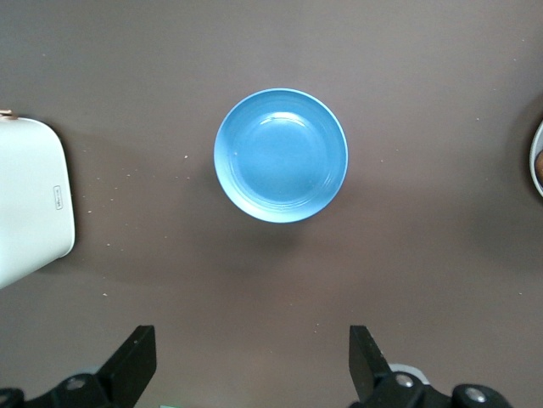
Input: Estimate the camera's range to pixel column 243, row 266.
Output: It's 566 millimetres away.
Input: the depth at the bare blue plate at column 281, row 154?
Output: It's about 503 millimetres away.
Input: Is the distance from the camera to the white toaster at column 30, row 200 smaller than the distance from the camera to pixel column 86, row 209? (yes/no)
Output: yes
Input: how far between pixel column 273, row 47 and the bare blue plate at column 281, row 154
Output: It's about 153 millimetres.
